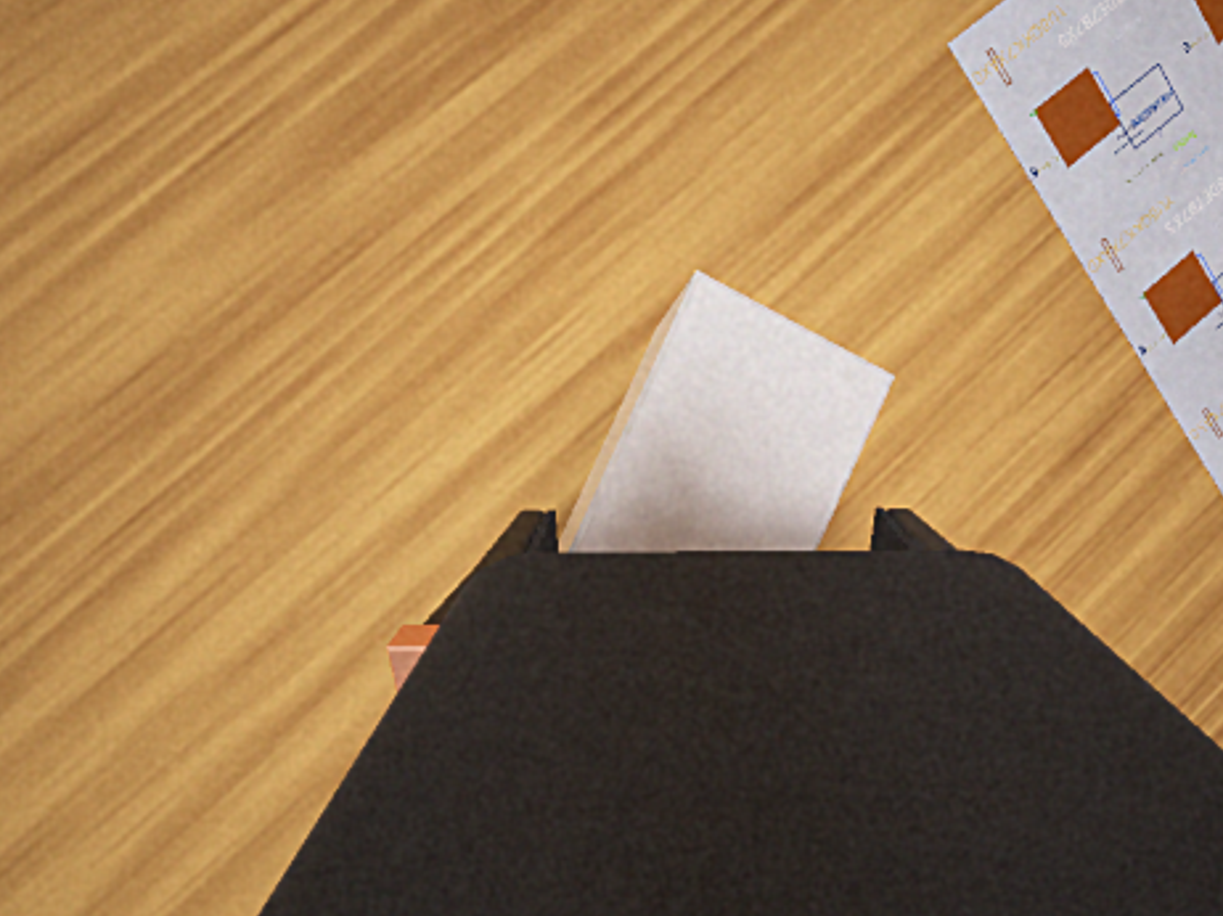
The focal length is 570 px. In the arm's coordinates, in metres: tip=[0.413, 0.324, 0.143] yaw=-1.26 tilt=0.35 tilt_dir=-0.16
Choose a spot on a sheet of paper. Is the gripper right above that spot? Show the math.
Sheet of paper: at (1208, 218)
Going straight down, the gripper lands at: (673, 506)
Offset right in the picture ≈ 0.211 m
Offset up in the picture ≈ 0.109 m
Picture right, in the arm's axes = (cos(yaw), sin(yaw)) = (cos(-1.26), sin(-1.26)) = (0.306, -0.952)
Picture up, in the arm's axes = (-sin(yaw), cos(yaw)) = (0.952, 0.306)
Move = offset right * picture right + offset up * picture up = 0.211 * (0.306, -0.952) + 0.109 * (0.952, 0.306) = (0.168, -0.168) m
Goal = tip + move = (0.413, 0.324) + (0.168, -0.168) = (0.581, 0.156) m
Distance to move = sqrt(0.168^2 + (-0.168)^2) = 0.238 m
Lined up (within 0.02 m)? 0.238 >= 0.02, so no
